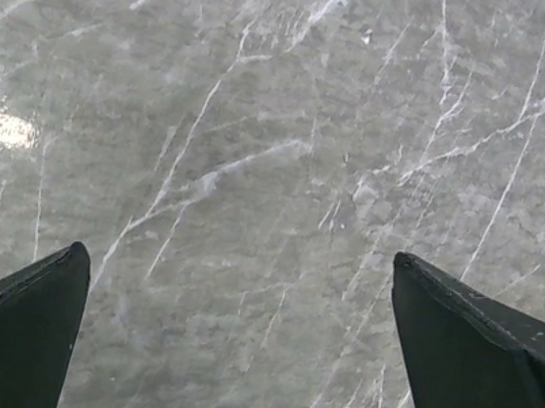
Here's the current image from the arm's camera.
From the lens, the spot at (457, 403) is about 101 millimeters away.
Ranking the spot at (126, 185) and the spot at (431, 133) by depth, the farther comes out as the spot at (431, 133).
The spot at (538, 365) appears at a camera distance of 74 millimeters.
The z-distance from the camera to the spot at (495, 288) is 516 millimeters.
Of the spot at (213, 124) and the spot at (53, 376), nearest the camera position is the spot at (53, 376).
